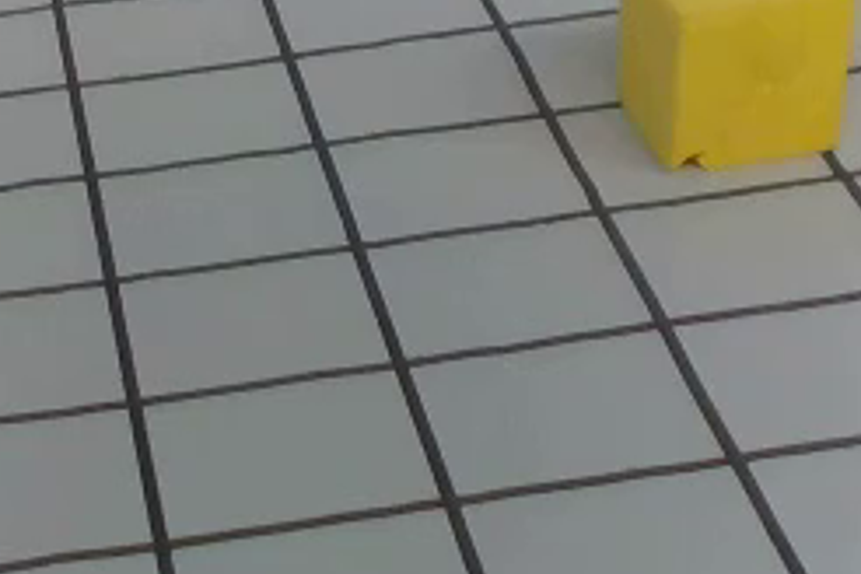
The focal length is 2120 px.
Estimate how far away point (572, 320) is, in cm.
42.1
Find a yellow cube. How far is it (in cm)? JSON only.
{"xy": [733, 43], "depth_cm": 44.4}
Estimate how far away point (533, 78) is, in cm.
50.0
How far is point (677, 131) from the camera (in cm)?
45.5
